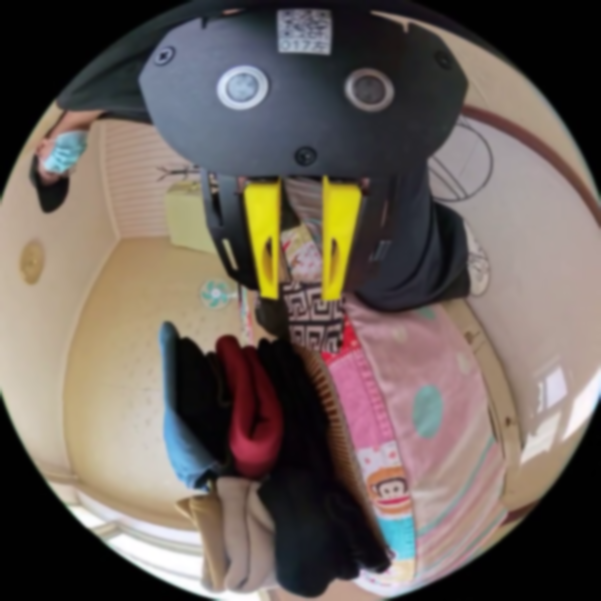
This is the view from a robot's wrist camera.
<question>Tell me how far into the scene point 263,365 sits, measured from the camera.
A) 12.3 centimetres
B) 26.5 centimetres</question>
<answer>B</answer>
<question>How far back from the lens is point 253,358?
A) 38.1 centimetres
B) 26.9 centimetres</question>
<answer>B</answer>
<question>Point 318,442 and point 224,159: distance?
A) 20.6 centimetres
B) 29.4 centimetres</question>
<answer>B</answer>
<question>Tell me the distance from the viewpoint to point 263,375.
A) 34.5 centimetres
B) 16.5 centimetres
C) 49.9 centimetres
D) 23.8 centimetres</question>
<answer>D</answer>
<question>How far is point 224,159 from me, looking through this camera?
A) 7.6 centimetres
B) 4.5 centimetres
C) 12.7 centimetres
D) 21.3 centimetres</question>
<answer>B</answer>
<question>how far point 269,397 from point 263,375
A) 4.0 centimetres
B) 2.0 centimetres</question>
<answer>A</answer>
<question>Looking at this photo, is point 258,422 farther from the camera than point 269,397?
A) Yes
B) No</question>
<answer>B</answer>
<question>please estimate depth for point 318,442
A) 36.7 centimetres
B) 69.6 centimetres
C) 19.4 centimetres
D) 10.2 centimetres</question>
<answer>C</answer>
